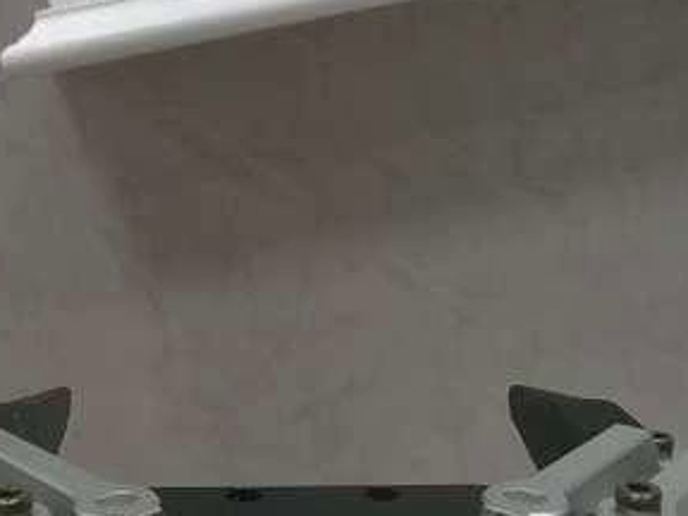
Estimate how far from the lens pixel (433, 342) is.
about 51.2cm
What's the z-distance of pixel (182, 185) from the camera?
about 47.1cm
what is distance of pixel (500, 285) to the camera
about 50.9cm
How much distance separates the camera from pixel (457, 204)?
about 49.4cm
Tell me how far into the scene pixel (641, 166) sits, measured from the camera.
about 50.5cm
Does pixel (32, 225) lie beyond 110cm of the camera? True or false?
false
